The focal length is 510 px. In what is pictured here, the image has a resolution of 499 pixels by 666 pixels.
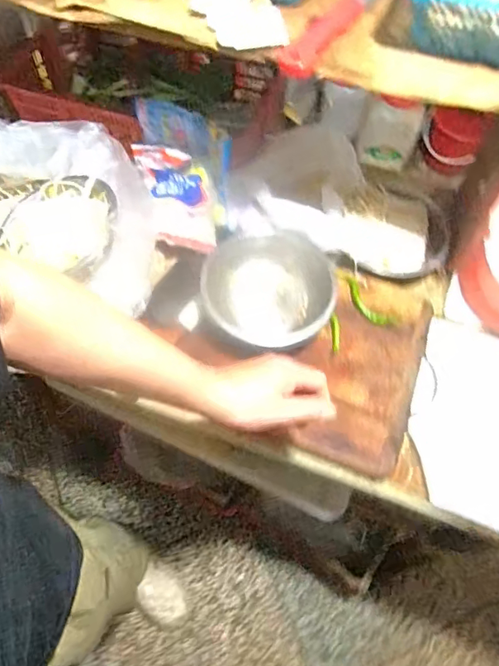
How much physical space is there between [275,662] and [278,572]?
189 millimetres

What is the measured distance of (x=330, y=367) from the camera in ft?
2.42

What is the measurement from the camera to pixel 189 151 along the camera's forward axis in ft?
2.56

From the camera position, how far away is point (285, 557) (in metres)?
1.26

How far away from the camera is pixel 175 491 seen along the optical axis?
1.31m

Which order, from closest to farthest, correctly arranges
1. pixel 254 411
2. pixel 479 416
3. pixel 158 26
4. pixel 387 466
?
pixel 254 411 → pixel 158 26 → pixel 387 466 → pixel 479 416

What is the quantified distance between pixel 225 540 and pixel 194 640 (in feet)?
0.76

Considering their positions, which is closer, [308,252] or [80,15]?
[80,15]

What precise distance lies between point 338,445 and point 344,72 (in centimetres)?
44.4

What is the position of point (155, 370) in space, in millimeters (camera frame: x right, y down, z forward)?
(-87, 35, 459)

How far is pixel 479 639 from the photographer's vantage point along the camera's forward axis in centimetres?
124.8

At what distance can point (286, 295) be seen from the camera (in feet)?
2.45

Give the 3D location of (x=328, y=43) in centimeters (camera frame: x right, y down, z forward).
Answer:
(8.7, -32.6, 58.2)

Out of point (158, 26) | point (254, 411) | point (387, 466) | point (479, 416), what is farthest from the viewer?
point (479, 416)

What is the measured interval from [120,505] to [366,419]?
2.833 feet

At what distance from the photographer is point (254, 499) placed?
4.239 feet

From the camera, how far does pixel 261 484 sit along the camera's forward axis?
0.90 meters

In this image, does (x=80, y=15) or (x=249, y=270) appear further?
(x=249, y=270)

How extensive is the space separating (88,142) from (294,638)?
115.3cm

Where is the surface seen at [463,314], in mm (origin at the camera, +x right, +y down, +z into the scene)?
(326, -27, 802)

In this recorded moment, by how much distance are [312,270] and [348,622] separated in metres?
0.92

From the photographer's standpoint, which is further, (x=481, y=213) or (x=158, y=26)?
(x=481, y=213)

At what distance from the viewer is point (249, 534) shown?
1271 mm
